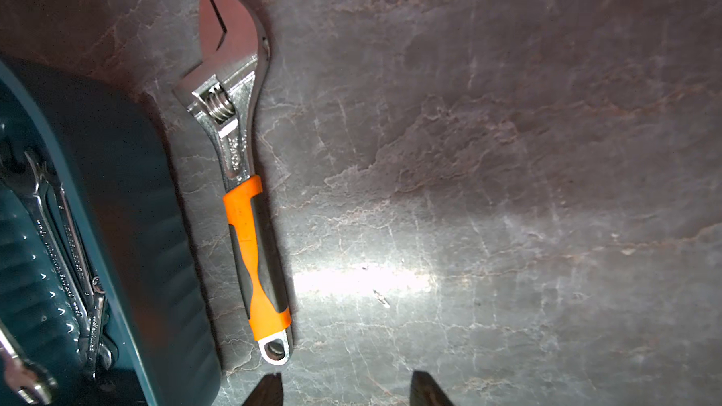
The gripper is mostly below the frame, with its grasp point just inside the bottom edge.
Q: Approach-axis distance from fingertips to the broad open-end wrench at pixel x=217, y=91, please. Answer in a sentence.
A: To be level with the broad open-end wrench at pixel x=217, y=91, the gripper must still advance 9.2 cm.
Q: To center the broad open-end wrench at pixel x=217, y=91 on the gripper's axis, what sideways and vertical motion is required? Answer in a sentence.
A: The in-plane displacement from the gripper axis to the broad open-end wrench at pixel x=217, y=91 amounts to 6.6 cm left and 8.8 cm up.
